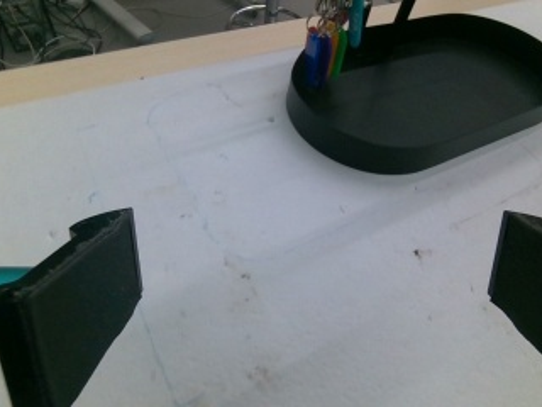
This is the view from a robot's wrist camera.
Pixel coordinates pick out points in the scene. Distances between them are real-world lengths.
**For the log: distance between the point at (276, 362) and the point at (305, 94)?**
22.7 centimeters

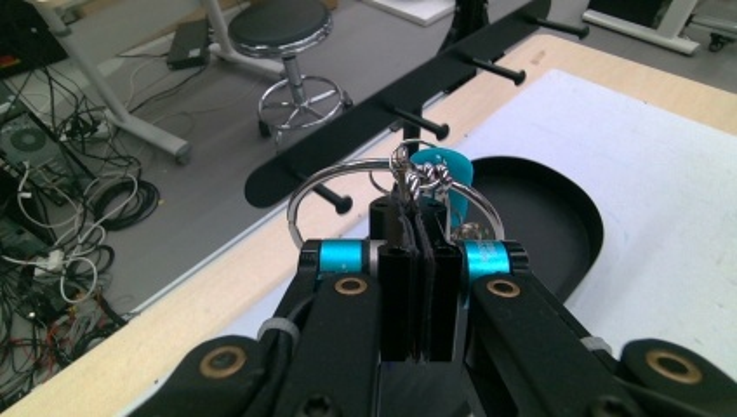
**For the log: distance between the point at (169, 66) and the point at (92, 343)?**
140.5 centimeters

